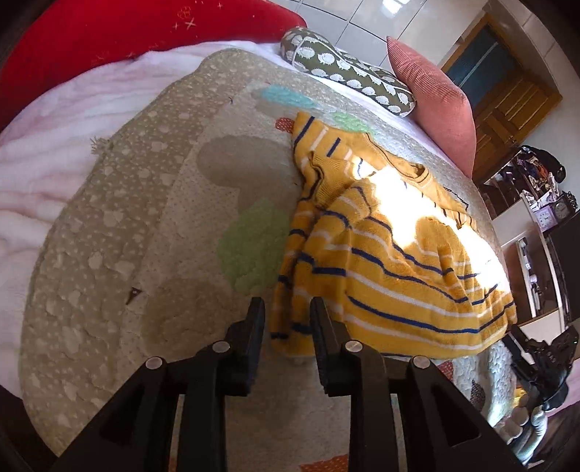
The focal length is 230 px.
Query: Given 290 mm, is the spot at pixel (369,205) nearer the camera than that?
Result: Yes.
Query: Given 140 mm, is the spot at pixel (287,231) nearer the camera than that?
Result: No.
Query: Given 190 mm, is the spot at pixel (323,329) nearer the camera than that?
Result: Yes.
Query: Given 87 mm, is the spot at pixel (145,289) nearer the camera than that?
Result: No.
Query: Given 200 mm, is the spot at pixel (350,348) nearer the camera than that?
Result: Yes.
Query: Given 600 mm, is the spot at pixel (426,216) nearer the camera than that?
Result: Yes.
